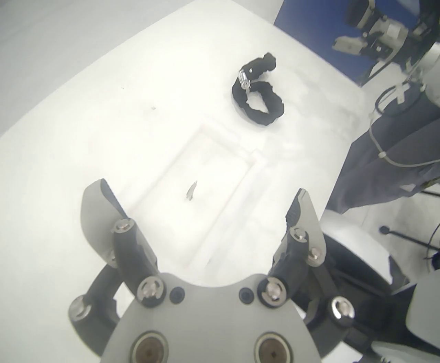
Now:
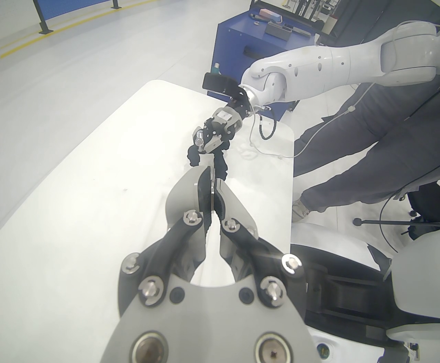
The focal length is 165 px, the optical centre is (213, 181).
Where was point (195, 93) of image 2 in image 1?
[260, 18]
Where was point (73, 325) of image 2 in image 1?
[74, 227]
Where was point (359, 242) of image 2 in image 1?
[381, 249]
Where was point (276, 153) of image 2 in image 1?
[340, 117]
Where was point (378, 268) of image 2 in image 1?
[390, 281]
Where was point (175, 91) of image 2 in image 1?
[237, 10]
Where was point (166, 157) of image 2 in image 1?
[208, 84]
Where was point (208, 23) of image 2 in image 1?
out of view
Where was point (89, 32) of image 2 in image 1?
out of view
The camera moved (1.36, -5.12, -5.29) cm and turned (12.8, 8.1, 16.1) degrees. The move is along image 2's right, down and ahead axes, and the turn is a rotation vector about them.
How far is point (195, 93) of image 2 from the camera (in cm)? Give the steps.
Match in image 1: (260, 18)
Lens distortion: too large to triangulate
Depth by eye ≈ 63.7 cm
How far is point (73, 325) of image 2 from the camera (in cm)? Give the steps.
Match in image 1: (74, 227)
Lens distortion: too large to triangulate
Depth by eye ≈ 25.1 cm
